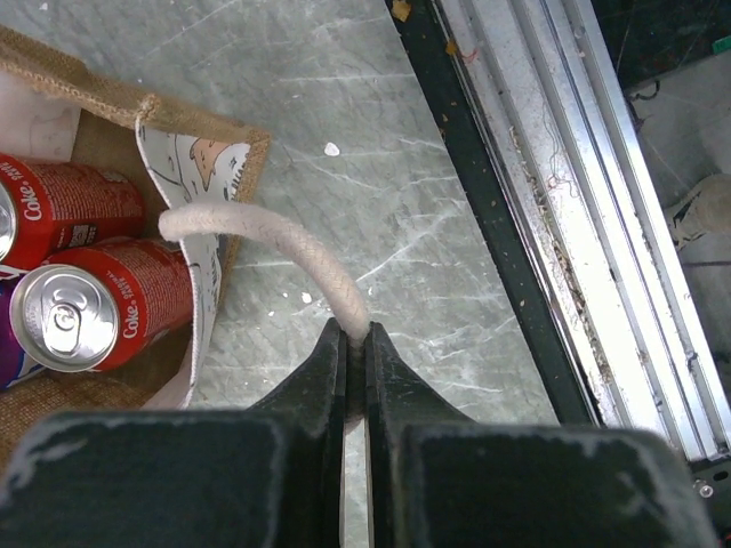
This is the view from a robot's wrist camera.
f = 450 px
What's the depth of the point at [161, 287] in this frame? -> 24.7cm.
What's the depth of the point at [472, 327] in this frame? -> 32.6cm.
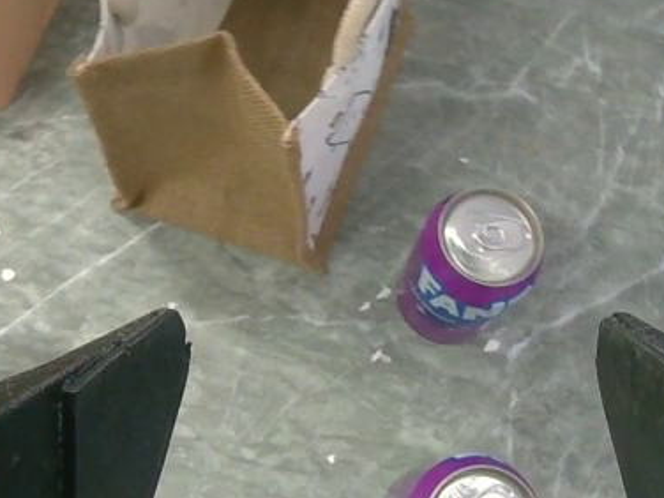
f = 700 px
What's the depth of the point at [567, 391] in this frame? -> 43.4cm.
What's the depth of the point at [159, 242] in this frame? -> 45.2cm.
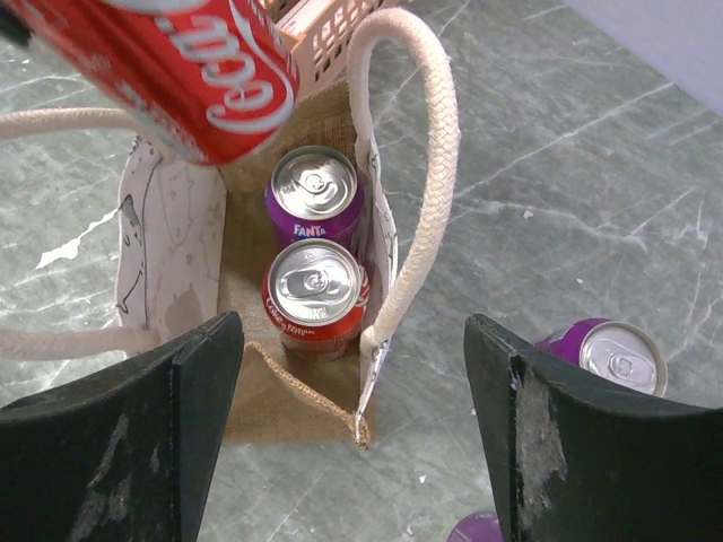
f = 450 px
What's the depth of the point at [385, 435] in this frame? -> 34.3cm.
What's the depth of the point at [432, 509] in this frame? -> 32.9cm.
